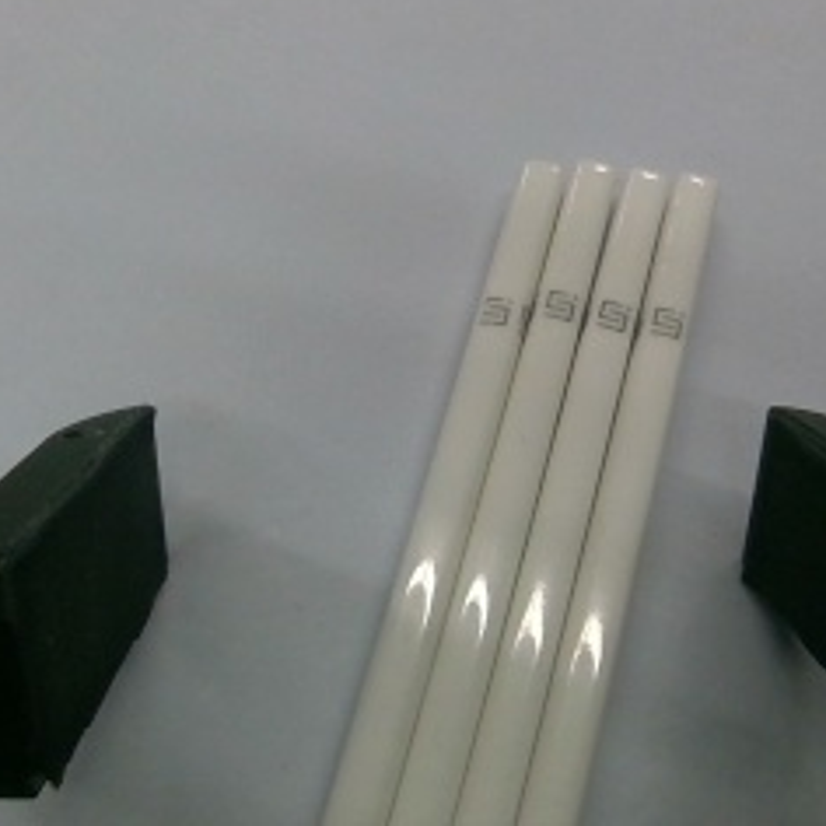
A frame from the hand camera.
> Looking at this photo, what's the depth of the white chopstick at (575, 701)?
About 8.8 cm
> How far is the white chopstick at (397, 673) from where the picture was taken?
About 9.0 cm
